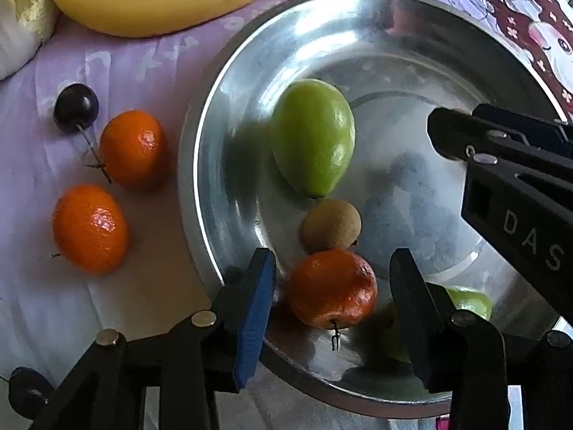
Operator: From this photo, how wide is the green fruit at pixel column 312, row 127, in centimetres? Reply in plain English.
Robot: 3.9 cm
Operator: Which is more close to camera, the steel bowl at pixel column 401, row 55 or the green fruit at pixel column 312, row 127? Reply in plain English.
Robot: Pretty sure it's the green fruit.
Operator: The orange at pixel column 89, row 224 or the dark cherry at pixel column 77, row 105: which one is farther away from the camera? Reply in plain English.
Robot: That would be the dark cherry.
